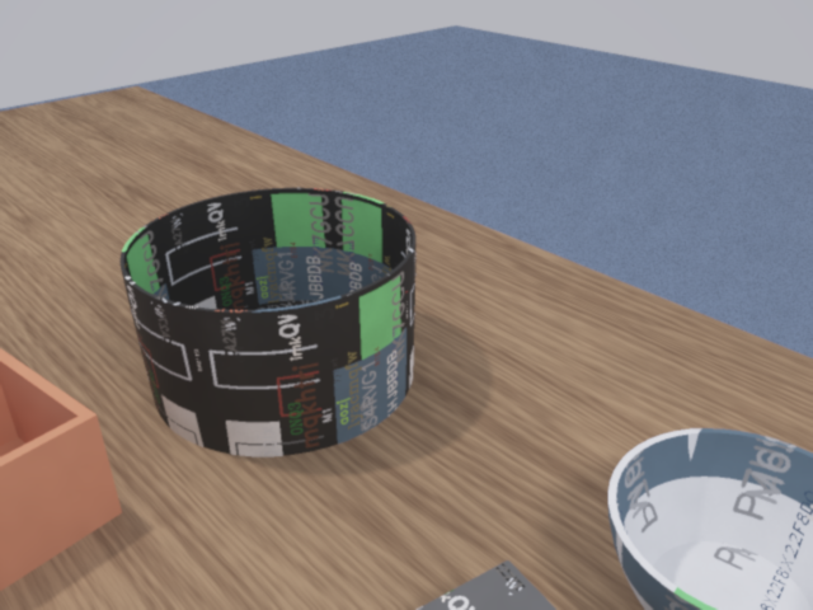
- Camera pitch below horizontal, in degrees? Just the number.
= 29
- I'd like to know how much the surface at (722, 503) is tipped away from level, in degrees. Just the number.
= 63
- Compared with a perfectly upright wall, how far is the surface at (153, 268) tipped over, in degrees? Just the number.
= 1
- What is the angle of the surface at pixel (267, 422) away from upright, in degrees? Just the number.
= 2
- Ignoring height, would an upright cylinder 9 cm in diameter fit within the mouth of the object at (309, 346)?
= Yes
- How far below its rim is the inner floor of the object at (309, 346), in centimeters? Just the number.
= 8
